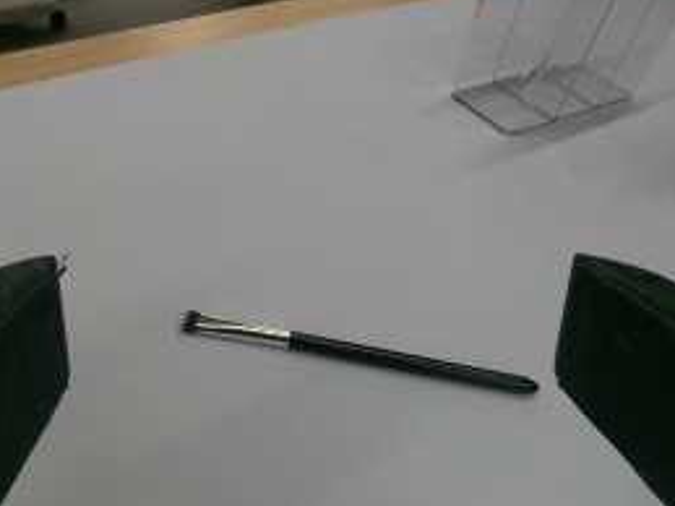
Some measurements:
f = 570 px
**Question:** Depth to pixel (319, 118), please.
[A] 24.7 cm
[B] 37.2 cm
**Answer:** B

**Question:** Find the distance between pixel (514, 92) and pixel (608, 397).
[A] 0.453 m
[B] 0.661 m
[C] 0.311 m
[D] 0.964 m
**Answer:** C

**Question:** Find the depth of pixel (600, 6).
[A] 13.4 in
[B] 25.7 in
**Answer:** A

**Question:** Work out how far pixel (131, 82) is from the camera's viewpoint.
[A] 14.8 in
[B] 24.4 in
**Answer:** A

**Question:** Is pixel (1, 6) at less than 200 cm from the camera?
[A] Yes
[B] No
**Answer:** A

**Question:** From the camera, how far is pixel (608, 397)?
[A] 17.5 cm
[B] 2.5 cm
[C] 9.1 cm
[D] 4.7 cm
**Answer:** C

